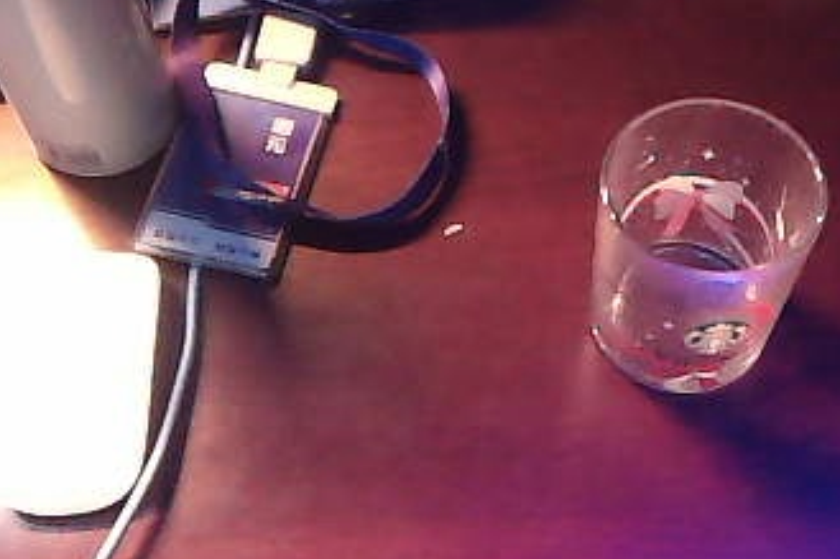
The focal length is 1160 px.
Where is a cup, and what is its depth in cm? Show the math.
Location: (711, 215)
Endpoints: (694, 391), (722, 101)
Size in the image = sqrt((722 - 694)**2 + (391 - 101)**2) = 291 px
Physical size ~ 11.2 cm
Distance = focal length * physical size / size in the image = 1160 * 11.2 / 291 = 44.6 cm
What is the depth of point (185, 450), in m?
0.444
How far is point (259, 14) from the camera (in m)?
0.546
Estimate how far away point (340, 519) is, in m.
0.433
